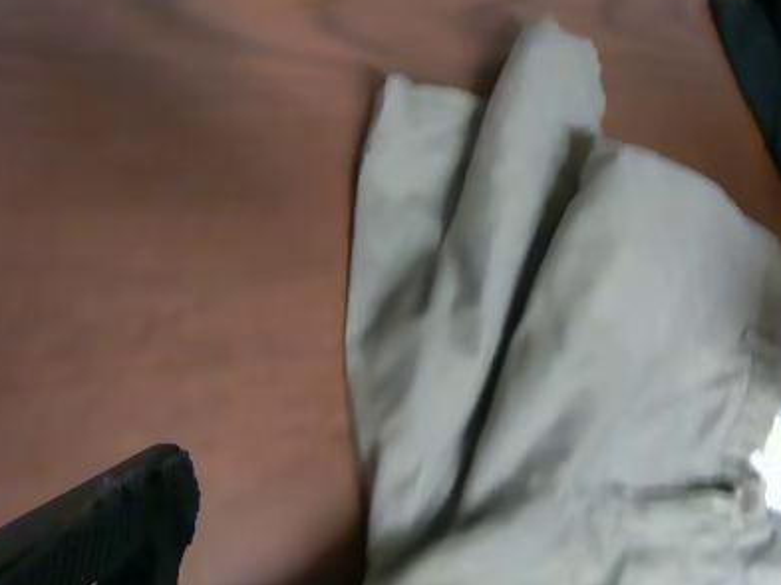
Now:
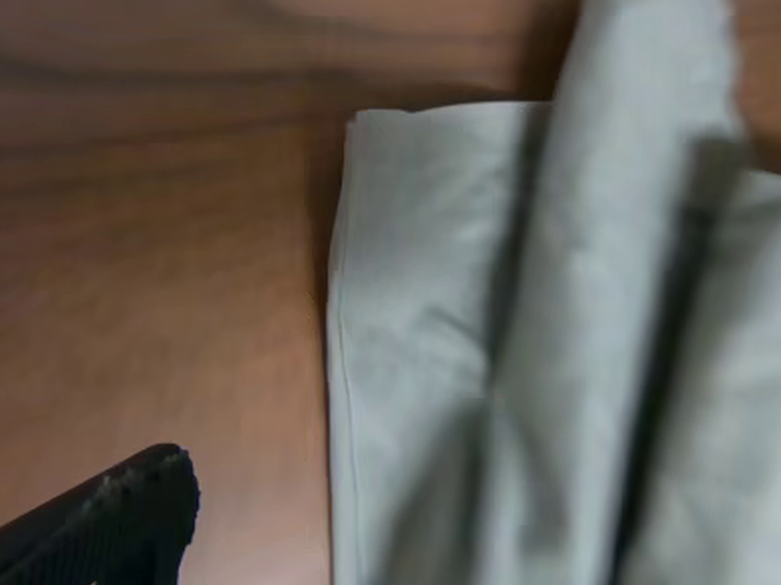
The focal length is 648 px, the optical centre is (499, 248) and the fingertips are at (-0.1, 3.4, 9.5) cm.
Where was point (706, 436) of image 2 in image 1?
[560, 266]
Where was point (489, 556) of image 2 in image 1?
[434, 308]
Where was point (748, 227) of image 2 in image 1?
[593, 169]
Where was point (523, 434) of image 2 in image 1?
[458, 253]
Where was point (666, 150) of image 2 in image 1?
[555, 131]
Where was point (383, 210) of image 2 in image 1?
[395, 131]
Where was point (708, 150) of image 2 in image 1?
[581, 140]
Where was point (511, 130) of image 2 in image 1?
[467, 108]
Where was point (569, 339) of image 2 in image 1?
[490, 200]
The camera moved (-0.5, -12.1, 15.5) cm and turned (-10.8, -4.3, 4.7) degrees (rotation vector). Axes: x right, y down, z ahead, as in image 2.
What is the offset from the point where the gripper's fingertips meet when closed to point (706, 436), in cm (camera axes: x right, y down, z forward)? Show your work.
Same point in image 1: (560, 266)
Lens distortion: small
With the camera's turn undone = (560, 266) rotated by (10.8, 4.3, -4.7) degrees = (607, 135)
Shift in y = 135 - 436 = -301 px
Pixels from centre = 135 - 248 = -113 px
Depth = (focal length × move down - pixels from centre × move ahead) / shift = (648 × (-12.1) - (-113) × 15.5) / (-301) = (-7840.8 - (-1751.5)) / (-301) = -6089.3 / (-301) = 20.2 cm
Right of the camera = (x - centre x) × depth / focal length = (706 - 499) × 20.2 / 648 = 6.5 cm
Down from the camera = (y - centre y) × depth / focal length = (436 - 248) × 20.2 / 648 = 5.9 cm
Offset = (right, down, depth) - fingertips = (6.5, 5.9, 20.2) - (-0.1, 3.4, 9.5) = (6.6, 2.5, 10.7) cm
Between the fingers? no
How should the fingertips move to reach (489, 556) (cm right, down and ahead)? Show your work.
Same point in image 1: (434, 308)
Lens distortion: small
With the camera's turn undone = (434, 308) rotated by (10.8, 4.3, -4.7) degrees = (483, 189)
Shift in y = 189 - 556 = -367 px
Pixels from centre = 189 - 248 = -59 px
Depth = (focal length × move down - pixels from centre × move ahead) / shift = (648 × (-12.1) - (-59) × 15.5) / (-367) = (-7840.8 - (-914.5)) / (-367) = -6926.3 / (-367) = 18.9 cm
Right of the camera = (x - centre x) × depth / focal length = (489 - 499) × 18.9 / 648 = -0.3 cm
Down from the camera = (y - centre y) × depth / focal length = (556 - 248) × 18.9 / 648 = 9.0 cm
Offset = (right, down, depth) - fingertips = (-0.3, 9.0, 18.9) - (-0.1, 3.4, 9.5) = (-0.2, 5.6, 9.4) cm
Between the fingers? no
